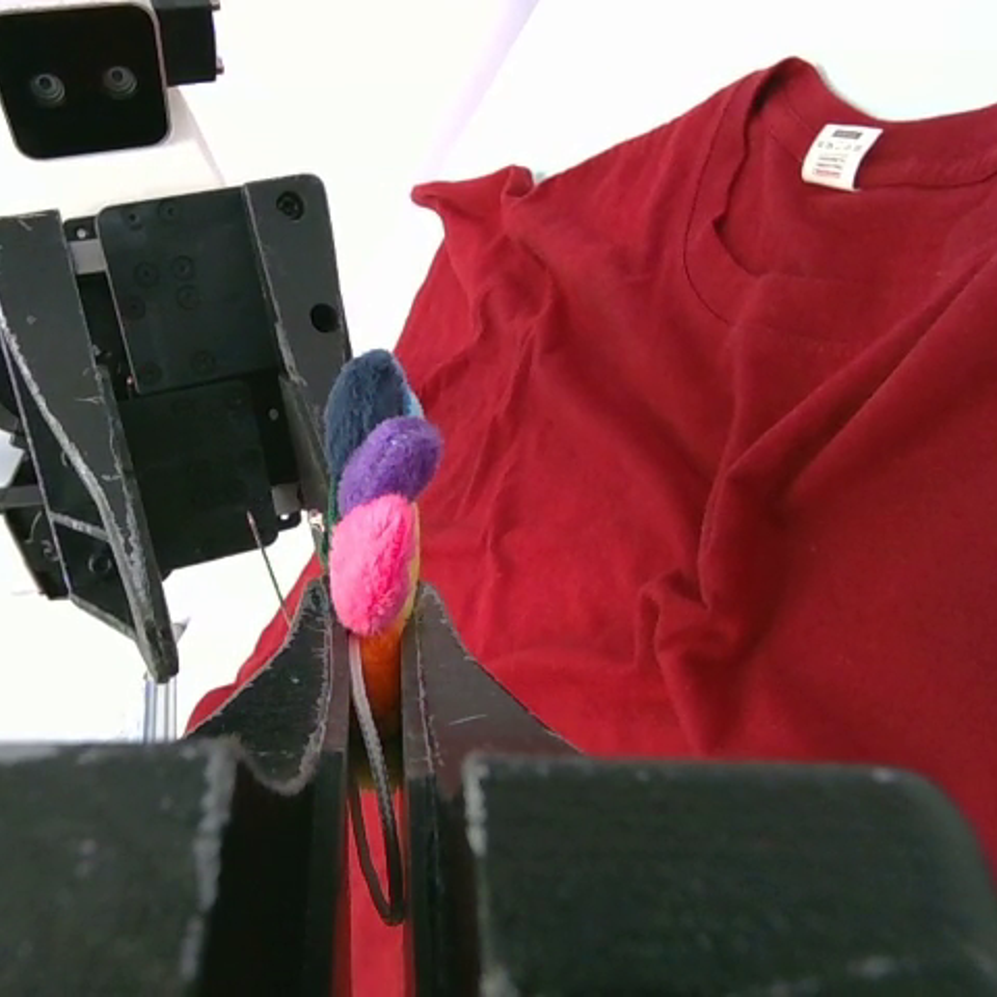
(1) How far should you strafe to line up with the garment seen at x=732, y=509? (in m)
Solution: 0.104 m to the right
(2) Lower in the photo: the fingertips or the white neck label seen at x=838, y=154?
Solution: The fingertips
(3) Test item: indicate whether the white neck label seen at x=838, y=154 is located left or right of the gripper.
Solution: Right
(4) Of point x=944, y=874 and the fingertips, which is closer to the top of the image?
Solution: The fingertips
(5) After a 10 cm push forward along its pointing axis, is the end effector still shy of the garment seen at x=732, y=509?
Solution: No
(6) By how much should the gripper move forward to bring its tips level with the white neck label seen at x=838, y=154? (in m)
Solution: Approx. 0.186 m
